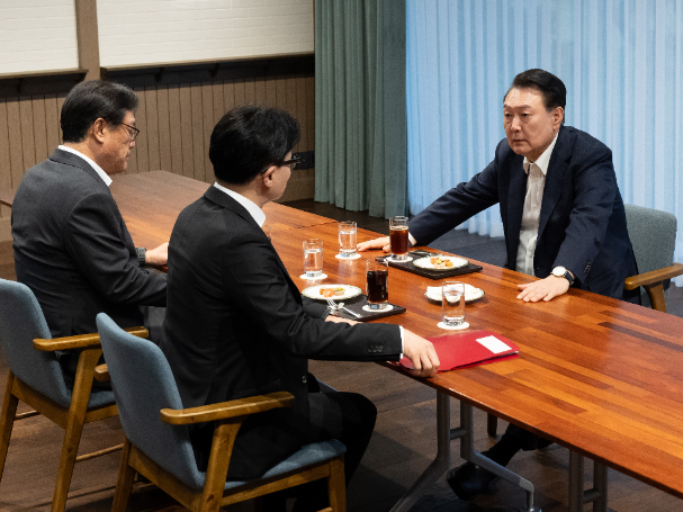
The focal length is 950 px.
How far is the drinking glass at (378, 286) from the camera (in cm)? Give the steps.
Opposite edges: (377, 257), (377, 309)
Actual size ≈ 15.3 cm
Size in pixels = 309 - 257 = 52 px
Distance = focal length · actual size / size in pixels = 950 · 15.3 / 52 = 279.5 cm
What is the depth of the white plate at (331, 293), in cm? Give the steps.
Opposite edges: (301, 292), (361, 292)
Actual size ≈ 18.5 cm
Size in pixels = 361 - 301 = 60 px
Distance = focal length · actual size / size in pixels = 950 · 18.5 / 60 = 292.9 cm
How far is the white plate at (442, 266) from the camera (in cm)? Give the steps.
Opposite edges: (413, 262), (468, 262)
Actual size ≈ 19.1 cm
Size in pixels = 468 - 413 = 55 px
Distance = focal length · actual size / size in pixels = 950 · 19.1 / 55 = 329.9 cm
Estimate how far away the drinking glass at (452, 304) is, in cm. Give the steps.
Opposite edges: (453, 281), (453, 326)
Actual size ≈ 12.5 cm
Size in pixels = 326 - 281 = 45 px
Distance = focal length · actual size / size in pixels = 950 · 12.5 / 45 = 263.9 cm
